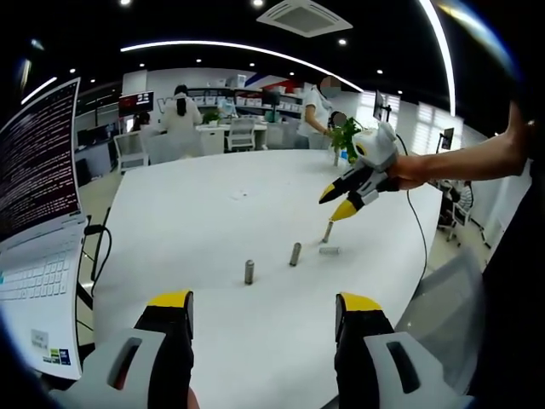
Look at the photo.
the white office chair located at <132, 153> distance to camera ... 1609 millimetres
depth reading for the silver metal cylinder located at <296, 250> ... 347 millimetres
